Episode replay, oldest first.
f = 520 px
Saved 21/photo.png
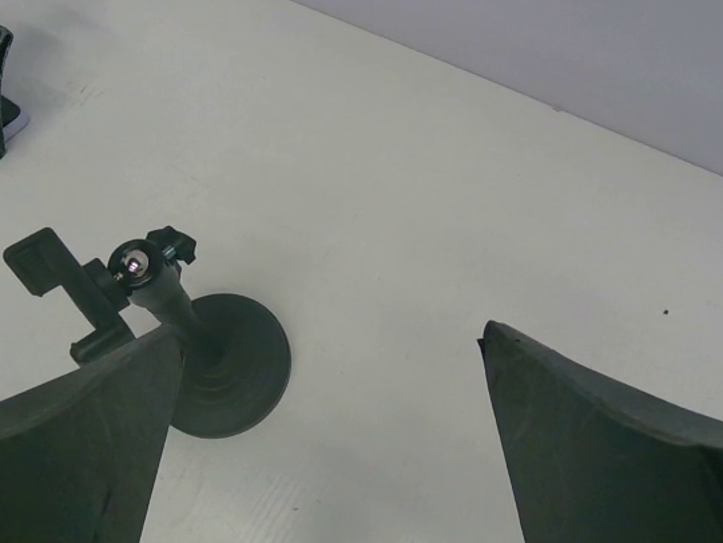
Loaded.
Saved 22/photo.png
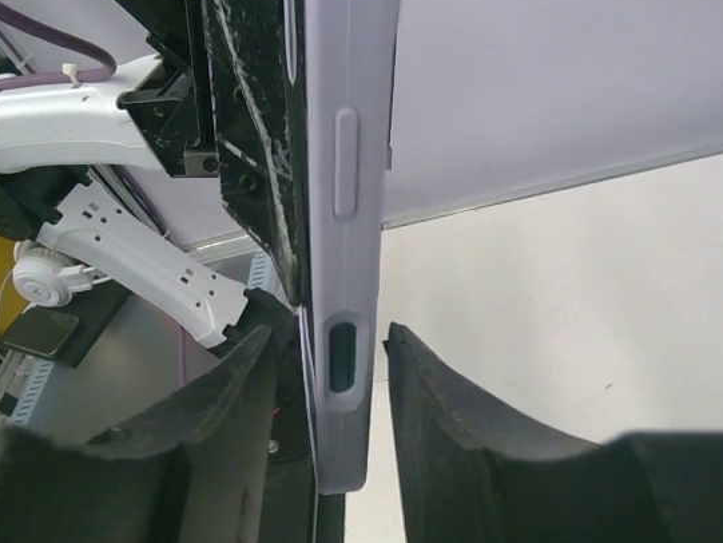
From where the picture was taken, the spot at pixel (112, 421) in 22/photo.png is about 692 mm away.
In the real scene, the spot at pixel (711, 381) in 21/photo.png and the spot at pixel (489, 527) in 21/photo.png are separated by 207 mm, point to point.
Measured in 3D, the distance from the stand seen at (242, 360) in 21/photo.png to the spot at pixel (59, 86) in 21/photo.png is 377 mm.
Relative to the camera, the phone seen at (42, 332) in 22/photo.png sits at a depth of 823 mm.
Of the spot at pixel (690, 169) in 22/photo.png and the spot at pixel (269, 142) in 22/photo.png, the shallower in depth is the spot at pixel (269, 142) in 22/photo.png.
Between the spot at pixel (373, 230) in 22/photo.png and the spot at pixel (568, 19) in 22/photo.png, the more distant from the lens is the spot at pixel (568, 19) in 22/photo.png.
